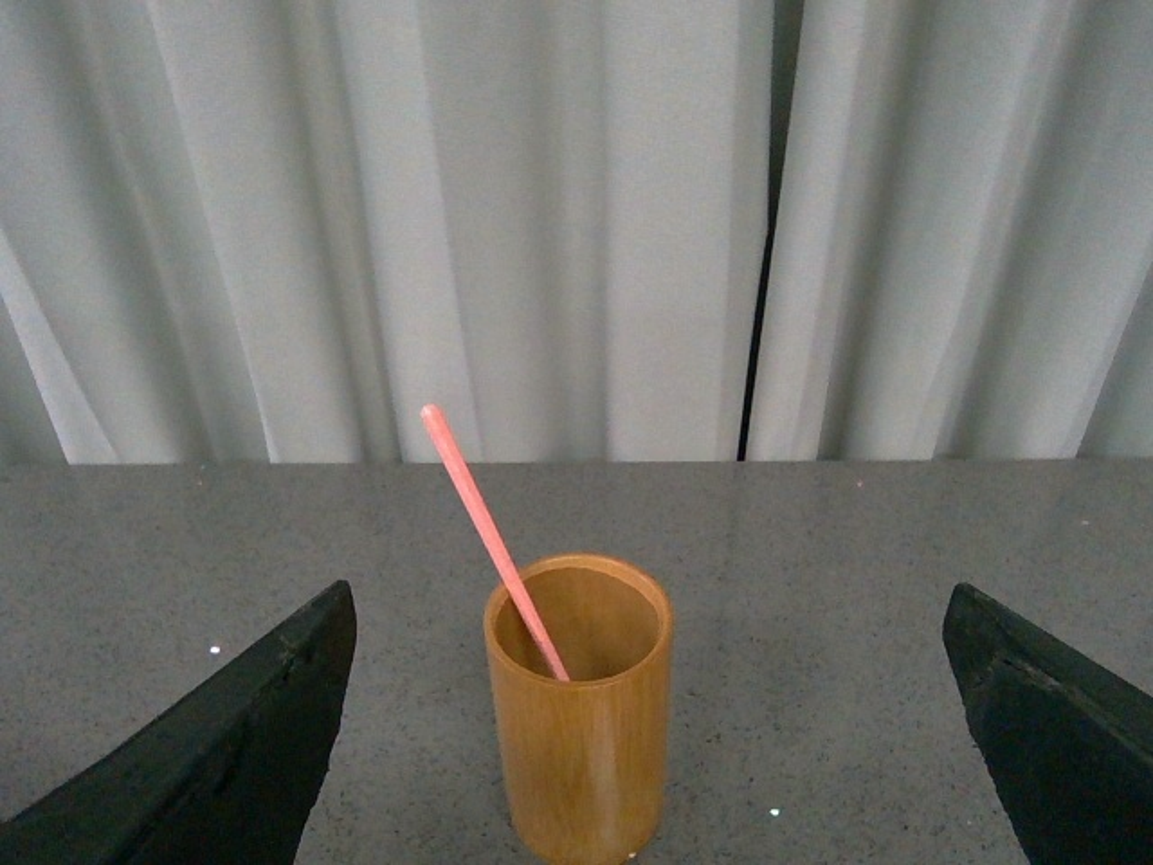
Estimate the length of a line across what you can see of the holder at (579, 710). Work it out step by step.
Physical span ≈ 7.5 cm
Edges: (496, 709), (669, 709)
Span in the image = 669 - 496 = 173 px
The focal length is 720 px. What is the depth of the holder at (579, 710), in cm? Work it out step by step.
Depth = focal length · physical span / span in the image = 720 · 7.5 / 173 = 31.2 cm
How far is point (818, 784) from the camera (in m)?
0.381
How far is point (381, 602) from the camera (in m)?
0.511
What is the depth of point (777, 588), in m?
0.519
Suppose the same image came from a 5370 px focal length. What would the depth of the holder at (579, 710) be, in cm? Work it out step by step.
Depth = focal length · physical span / span in the image = 5370 · 7.5 / 173 = 232.8 cm
